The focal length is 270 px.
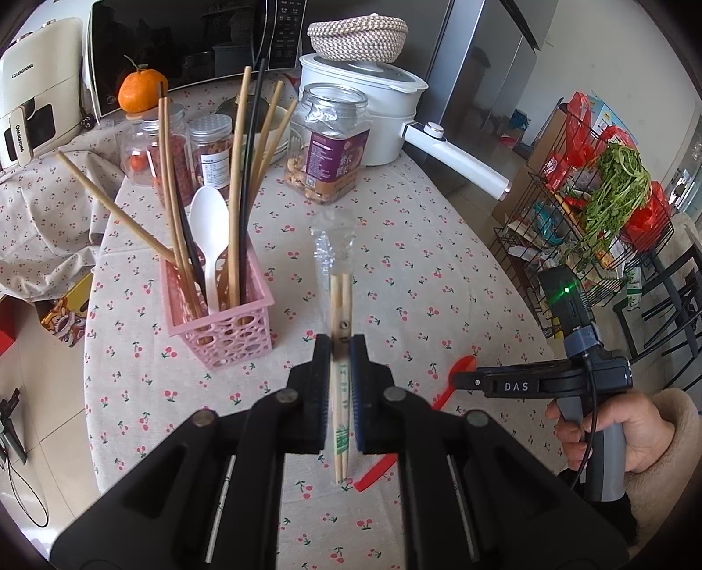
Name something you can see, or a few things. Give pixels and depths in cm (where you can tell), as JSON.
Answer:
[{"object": "red spoon", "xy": [463, 366]}, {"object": "nut jar", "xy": [329, 145], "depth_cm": 30.8}, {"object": "white spoon", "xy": [209, 228], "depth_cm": 18.3}, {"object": "long handle", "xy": [456, 154], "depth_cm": 38.1}, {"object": "clear wrapper", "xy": [340, 298]}, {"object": "pink basket", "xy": [220, 325], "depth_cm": 17.4}]

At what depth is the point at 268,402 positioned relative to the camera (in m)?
0.074

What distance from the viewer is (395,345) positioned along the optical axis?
0.279m

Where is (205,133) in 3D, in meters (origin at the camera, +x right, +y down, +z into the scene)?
(-0.163, -0.174, 0.267)

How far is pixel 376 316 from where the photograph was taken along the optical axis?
11.72 inches

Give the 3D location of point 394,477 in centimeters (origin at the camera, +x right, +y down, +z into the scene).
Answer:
(5.1, 18.6, 19.3)

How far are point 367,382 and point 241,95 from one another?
17.5cm

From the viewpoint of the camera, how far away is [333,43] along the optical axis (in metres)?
0.318

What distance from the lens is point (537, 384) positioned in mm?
139

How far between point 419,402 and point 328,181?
1.079ft

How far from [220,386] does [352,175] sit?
1.117 ft

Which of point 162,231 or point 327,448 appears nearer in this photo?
point 327,448

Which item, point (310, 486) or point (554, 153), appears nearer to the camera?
point (310, 486)

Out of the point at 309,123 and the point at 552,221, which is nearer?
the point at 309,123

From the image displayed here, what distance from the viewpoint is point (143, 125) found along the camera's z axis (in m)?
0.220

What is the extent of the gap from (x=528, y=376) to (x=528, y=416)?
0.163 meters

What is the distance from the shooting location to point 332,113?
28.9 cm

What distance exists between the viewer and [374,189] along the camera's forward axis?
439 mm
